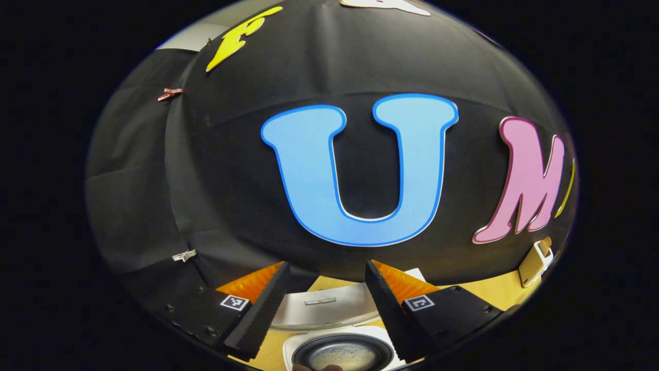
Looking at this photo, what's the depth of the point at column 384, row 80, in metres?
Approximately 0.194 metres
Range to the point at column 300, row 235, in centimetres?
Approximately 39.4 centimetres
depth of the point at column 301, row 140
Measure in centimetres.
Approximately 27.8 centimetres
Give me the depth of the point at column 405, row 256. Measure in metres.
Approximately 0.327 metres
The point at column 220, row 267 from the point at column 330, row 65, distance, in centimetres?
Approximately 81.0 centimetres
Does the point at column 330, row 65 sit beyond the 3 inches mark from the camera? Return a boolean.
True
